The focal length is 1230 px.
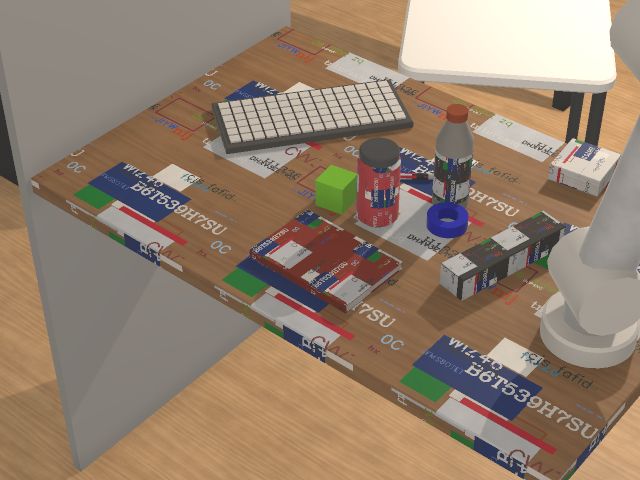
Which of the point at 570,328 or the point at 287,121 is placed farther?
the point at 287,121

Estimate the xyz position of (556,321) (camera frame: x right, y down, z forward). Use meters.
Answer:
(0.299, 0.103, 1.559)

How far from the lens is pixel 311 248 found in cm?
170.6

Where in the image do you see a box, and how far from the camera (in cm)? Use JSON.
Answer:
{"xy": [584, 167], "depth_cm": 182.5}

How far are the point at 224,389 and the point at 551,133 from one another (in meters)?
1.178

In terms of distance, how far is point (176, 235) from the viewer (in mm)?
1749

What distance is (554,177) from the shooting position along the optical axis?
184.1 cm

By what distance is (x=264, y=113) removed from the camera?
6.425 feet

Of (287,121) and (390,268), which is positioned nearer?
(390,268)

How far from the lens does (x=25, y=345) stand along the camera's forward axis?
2531 mm

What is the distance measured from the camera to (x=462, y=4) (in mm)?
2693

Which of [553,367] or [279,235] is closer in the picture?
[553,367]

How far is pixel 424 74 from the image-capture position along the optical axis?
8.167 feet

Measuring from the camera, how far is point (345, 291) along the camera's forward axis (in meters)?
1.637

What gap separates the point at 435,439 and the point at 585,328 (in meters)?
0.881

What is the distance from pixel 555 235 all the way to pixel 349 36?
189.7 centimetres

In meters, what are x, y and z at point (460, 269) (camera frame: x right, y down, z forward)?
(0.186, 0.039, 1.634)

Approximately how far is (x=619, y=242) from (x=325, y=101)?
2.227 feet

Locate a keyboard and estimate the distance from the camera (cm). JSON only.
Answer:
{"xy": [310, 116], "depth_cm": 195.1}
